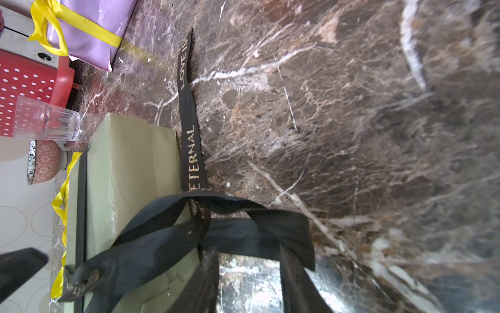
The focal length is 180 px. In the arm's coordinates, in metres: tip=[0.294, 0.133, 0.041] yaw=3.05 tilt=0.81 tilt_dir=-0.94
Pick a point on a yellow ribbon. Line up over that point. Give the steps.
Yellow ribbon: pixel (47, 10)
Spot straight below the gripper: (276, 238)
Gap right in the picture ≈ -0.300 m
Gap up in the picture ≈ 0.251 m
Picture right, in the arm's axes = (cos(yaw), sin(yaw)) = (cos(3.05), sin(3.05)) = (-0.996, 0.091)
Picture up, in the arm's axes = (-sin(yaw), cos(yaw)) = (-0.091, -0.996)
Move = gap right · picture right + gap up · picture up = -0.300 · (-0.996, 0.091) + 0.251 · (-0.091, -0.996) = (0.276, -0.277) m
New position = tip + move = (0.294, 0.133) + (0.276, -0.277) = (0.570, -0.144) m
Length of the move = √(0.276² + (-0.277)²) = 0.391 m
Lined up already (within 0.02 m)? 0.391 ≥ 0.02, so no
